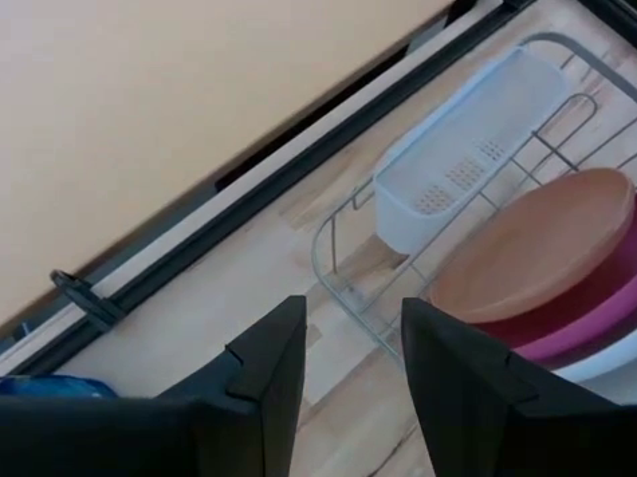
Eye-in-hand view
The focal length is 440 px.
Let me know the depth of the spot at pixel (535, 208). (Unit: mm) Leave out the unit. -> 394
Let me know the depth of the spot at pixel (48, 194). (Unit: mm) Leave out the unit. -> 461
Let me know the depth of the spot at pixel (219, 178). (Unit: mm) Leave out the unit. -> 496
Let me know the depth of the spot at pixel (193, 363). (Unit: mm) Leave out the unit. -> 411
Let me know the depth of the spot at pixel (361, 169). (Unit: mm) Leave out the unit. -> 490
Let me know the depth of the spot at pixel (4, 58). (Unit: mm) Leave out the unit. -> 512
